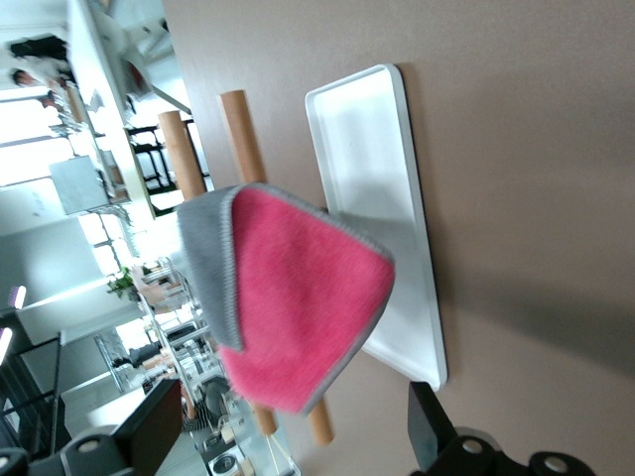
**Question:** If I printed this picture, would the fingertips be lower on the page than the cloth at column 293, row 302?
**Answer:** yes

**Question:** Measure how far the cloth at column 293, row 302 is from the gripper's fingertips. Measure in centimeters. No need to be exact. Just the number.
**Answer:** 8

